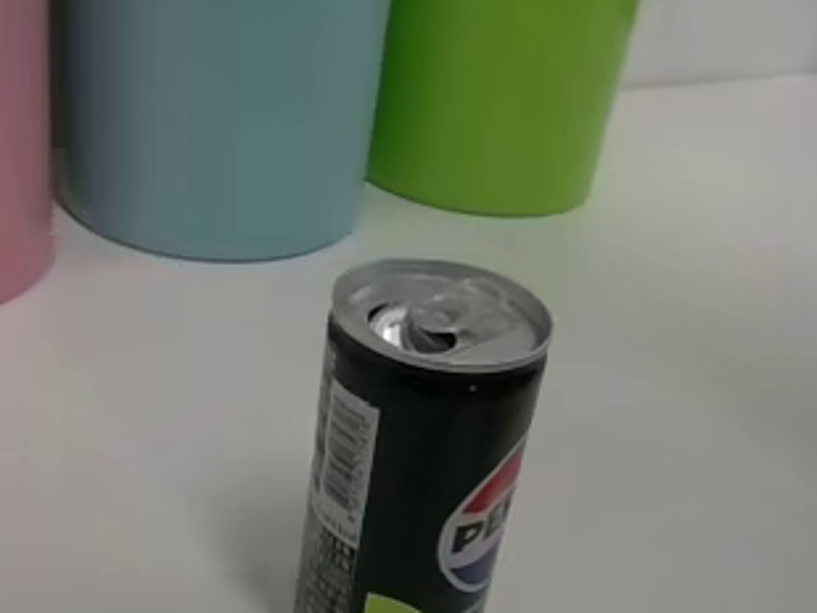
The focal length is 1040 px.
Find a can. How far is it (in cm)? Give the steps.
Location: (427, 408)
Edges: (316, 458), (512, 491)
Apparent size = sqrt((512 - 316)**2 + (491 - 458)**2) = 199 px
Real size ~ 4.8 cm
Distance = focal length * real size / apparent size = 1040 * 4.8 / 199 = 25.1 cm
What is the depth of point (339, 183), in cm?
49.3
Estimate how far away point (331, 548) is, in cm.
25.9
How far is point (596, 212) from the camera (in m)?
0.593
